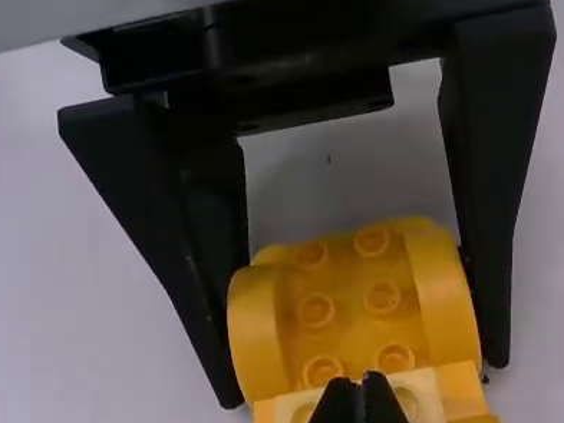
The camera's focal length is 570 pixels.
Quick one: pixel 244,313 nearer the lens than pixel 42,278?
yep
how far away is the pale brick at 431,402 from the camera in this shot
(in centimetres) Roughly is fine.
about 10cm
Work out how far pixel 396,389 is from the camera's viewpoint. (in centimetres) Roughly is fine.
about 10cm
